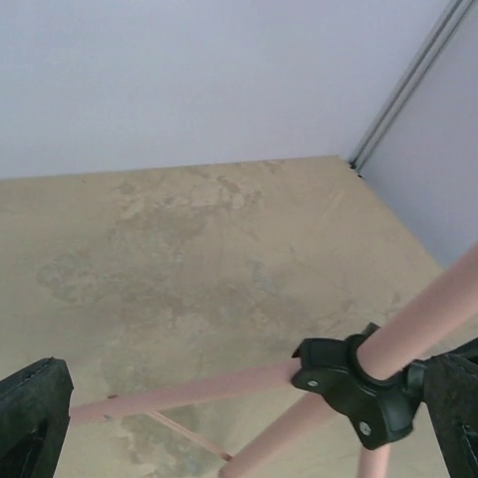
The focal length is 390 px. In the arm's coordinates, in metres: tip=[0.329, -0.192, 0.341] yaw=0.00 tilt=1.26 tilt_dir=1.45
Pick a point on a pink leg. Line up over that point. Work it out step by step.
Pink leg: at (374, 460)
Spot straight below the gripper: below the image
Error right in the image ≈ 0.104 m
Error up in the image ≈ 0.016 m
Image right, in the arm's axes = (cos(yaw), sin(yaw)) = (cos(0.00), sin(0.00)) = (1.000, 0.000)
Image up, in the arm's axes = (-sin(yaw), cos(yaw)) = (0.000, 1.000)
Move = error right · image right + error up · image up = 0.104 · (1.000, 0.000) + 0.016 · (0.000, 1.000) = (0.104, 0.016) m
New position = tip + move = (0.329, -0.192) + (0.104, 0.016) = (0.433, -0.176) m
Length of the move = √(0.104² + 0.016²) = 0.105 m
Already lined up (within 0.02 m)? 0.105 ≥ 0.02, so no
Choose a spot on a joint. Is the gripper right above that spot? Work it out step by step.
Joint: at (381, 407)
Spot straight below the gripper: below the image
Error right in the image ≈ 0.089 m
Error up in the image ≈ 0.028 m
Image right, in the arm's axes = (cos(yaw), sin(yaw)) = (cos(0.00), sin(0.00)) = (1.000, 0.000)
Image up, in the arm's axes = (-sin(yaw), cos(yaw)) = (0.000, 1.000)
Move = error right · image right + error up · image up = 0.089 · (1.000, 0.000) + 0.028 · (0.000, 1.000) = (0.089, 0.028) m
New position = tip + move = (0.329, -0.192) + (0.089, 0.028) = (0.418, -0.164) m
Length of the move = √(0.089² + 0.028²) = 0.093 m
Lined up (within 0.02 m)? 0.093 ≥ 0.02, so no
